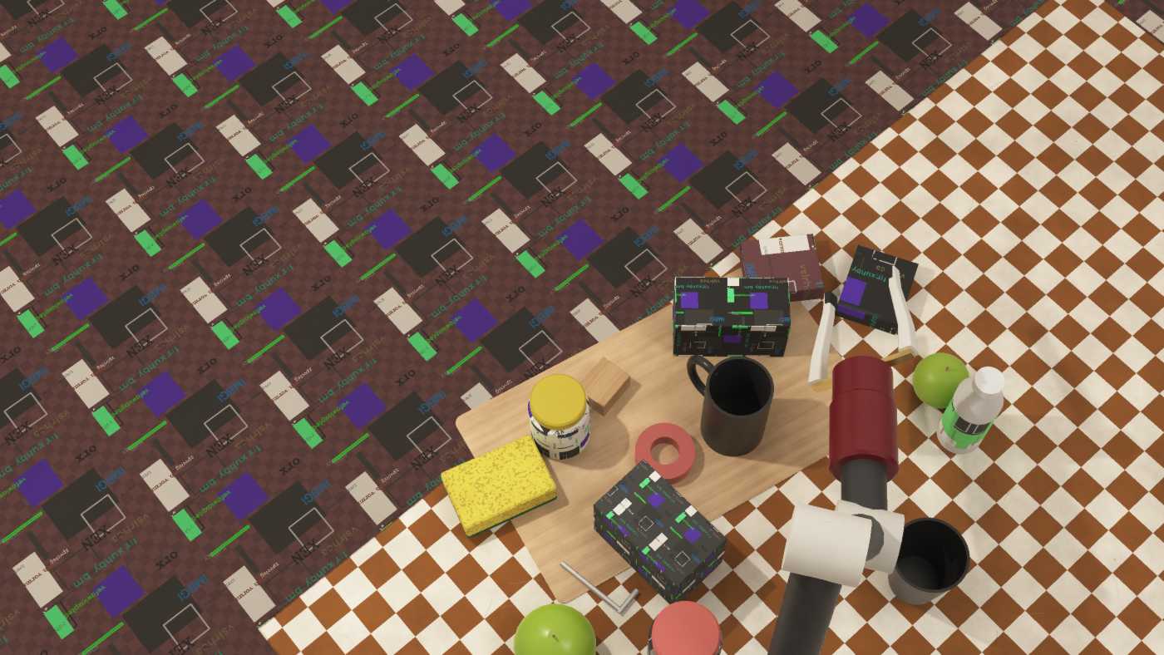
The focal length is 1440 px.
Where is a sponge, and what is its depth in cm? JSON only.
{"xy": [499, 485], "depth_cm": 151.3}
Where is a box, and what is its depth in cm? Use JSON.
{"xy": [873, 289], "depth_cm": 161.8}
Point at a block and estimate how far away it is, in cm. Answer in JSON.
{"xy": [605, 386], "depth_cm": 157.0}
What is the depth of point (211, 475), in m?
2.487
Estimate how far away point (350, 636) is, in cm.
148.4
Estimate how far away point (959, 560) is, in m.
1.437
